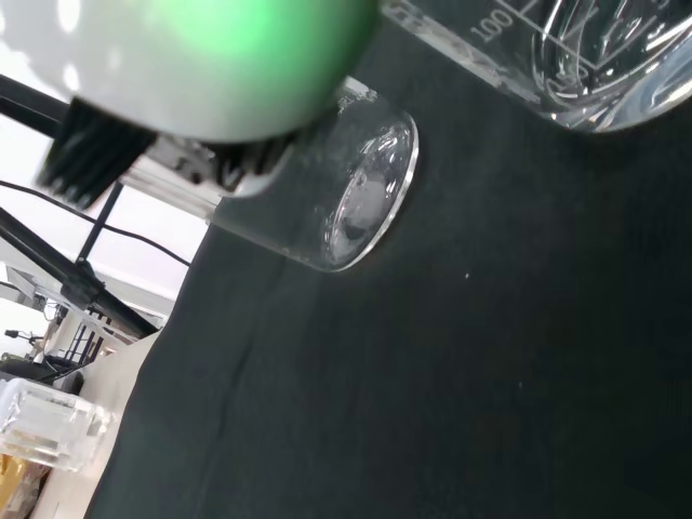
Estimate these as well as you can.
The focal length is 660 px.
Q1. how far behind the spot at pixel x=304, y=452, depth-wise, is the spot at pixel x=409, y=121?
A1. by 0.029 metres

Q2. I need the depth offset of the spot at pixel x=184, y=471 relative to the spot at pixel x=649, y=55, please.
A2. Roughly 0.181 metres farther from the camera.

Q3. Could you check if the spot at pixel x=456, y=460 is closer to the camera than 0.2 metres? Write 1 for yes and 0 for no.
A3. 1

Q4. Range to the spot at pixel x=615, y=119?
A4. Roughly 0.125 metres.

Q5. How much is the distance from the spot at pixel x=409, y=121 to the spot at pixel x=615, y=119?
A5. 0.104 metres or so.

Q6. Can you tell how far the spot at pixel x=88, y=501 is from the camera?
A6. It's 0.514 metres away.

